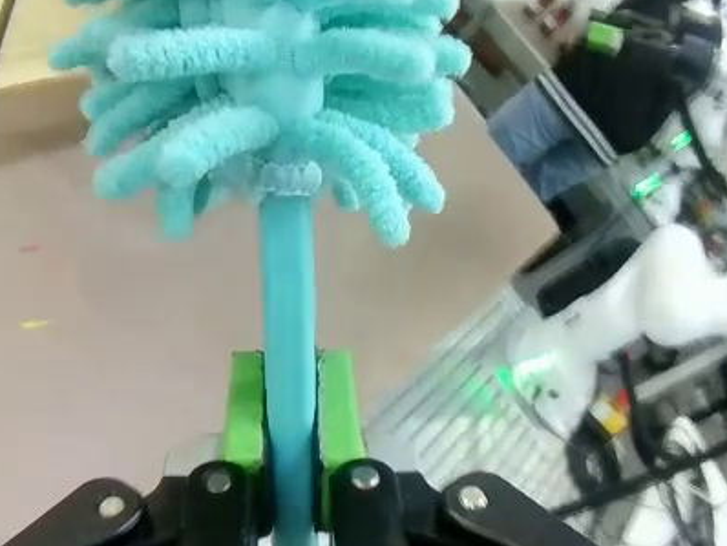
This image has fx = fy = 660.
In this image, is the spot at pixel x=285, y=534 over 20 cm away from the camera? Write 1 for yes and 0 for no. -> 0
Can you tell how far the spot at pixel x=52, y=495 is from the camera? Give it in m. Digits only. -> 0.533
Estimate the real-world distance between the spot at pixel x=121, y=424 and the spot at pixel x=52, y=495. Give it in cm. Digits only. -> 10.4
